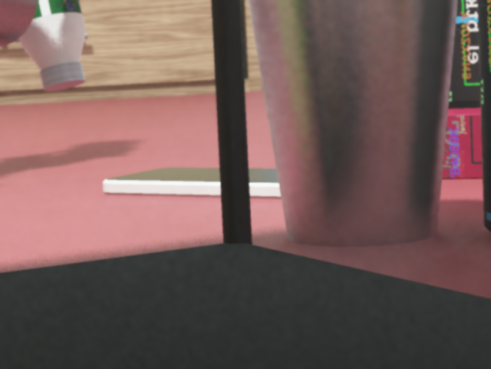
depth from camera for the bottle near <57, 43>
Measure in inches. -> 37.9 inches
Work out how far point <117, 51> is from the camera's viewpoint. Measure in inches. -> 75.0 inches
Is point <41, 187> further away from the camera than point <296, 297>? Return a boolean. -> true
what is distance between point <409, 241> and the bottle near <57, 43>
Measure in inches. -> 18.2 inches
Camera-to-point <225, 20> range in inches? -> 20.4 inches
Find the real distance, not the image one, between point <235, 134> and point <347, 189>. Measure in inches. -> 2.2 inches
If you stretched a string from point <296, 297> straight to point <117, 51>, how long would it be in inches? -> 59.7 inches
